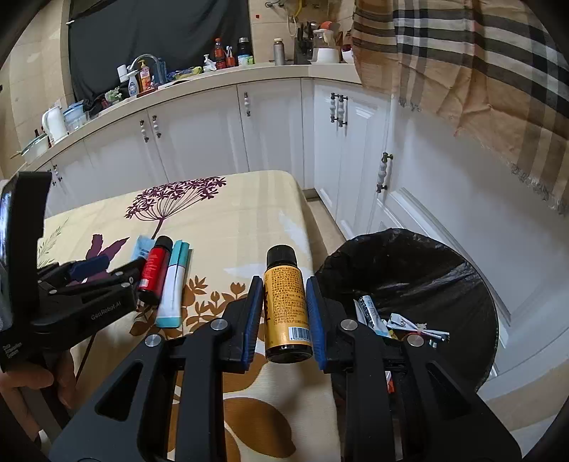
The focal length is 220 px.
**What depth would a depth sensor at the camera report for point x=297, y=76?**
About 32.1 inches.

**Which is the closer of the two, point x=200, y=270 or the yellow bottle at pixel x=286, y=302?**
The yellow bottle at pixel x=286, y=302.

**Please report the distance between the lens and the red bottle at pixel x=154, y=267.**
About 6.8 inches.

**Does point x=290, y=290 fall at a range of less than 5.8 inches from the camera? True or false?**
True.

**Estimate how far from the lens point x=129, y=76 is.**
About 31.7 inches.

**Distance of point x=410, y=206 from camera < 10 inches? True or false?**
False.

